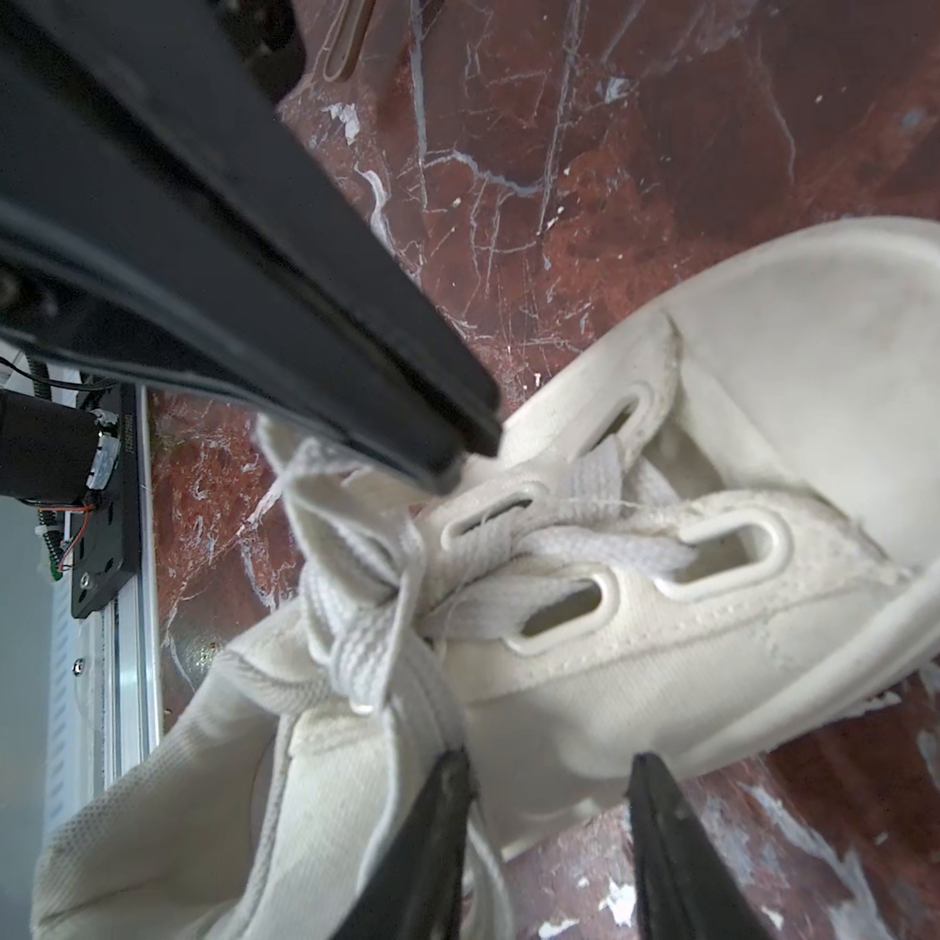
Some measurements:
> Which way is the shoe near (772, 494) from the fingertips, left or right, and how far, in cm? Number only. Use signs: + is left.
-4.1
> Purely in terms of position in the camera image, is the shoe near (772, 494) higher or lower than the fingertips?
higher
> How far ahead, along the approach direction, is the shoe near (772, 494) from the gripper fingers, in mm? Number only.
17
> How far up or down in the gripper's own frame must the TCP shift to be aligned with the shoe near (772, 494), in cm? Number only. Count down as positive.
-4.4
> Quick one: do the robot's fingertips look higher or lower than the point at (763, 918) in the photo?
higher
